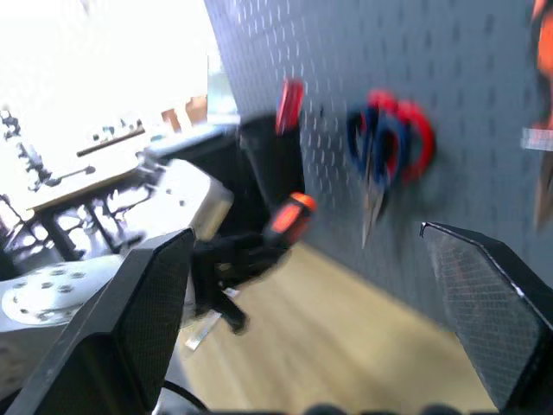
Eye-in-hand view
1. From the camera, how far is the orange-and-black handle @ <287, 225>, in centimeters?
Somewhere near 31 centimeters.
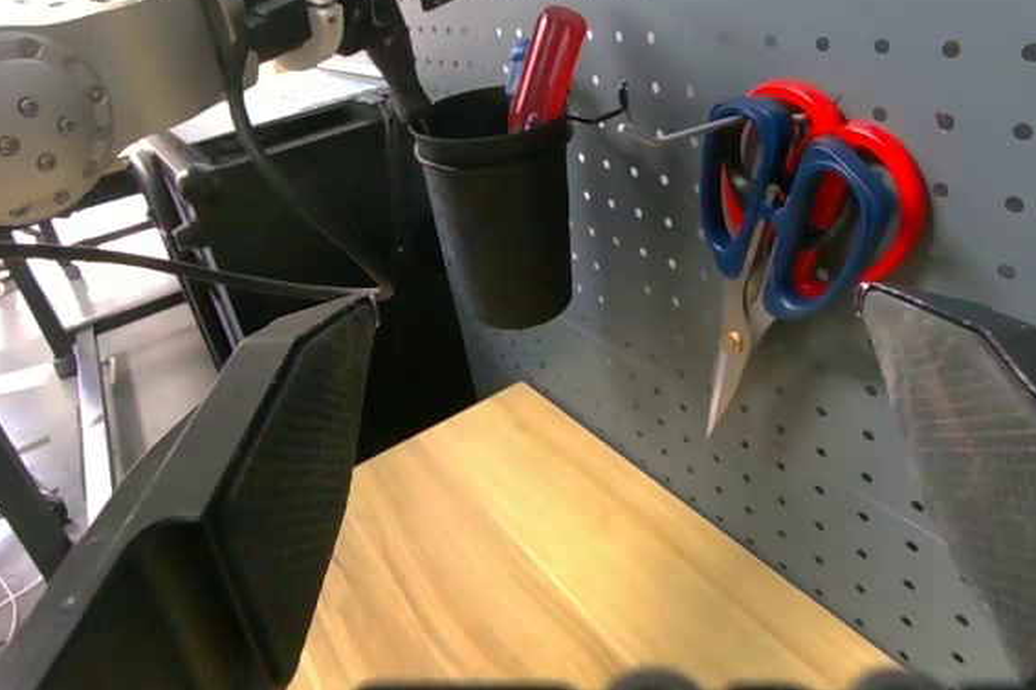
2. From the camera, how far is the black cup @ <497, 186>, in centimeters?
Somewhere near 35 centimeters.
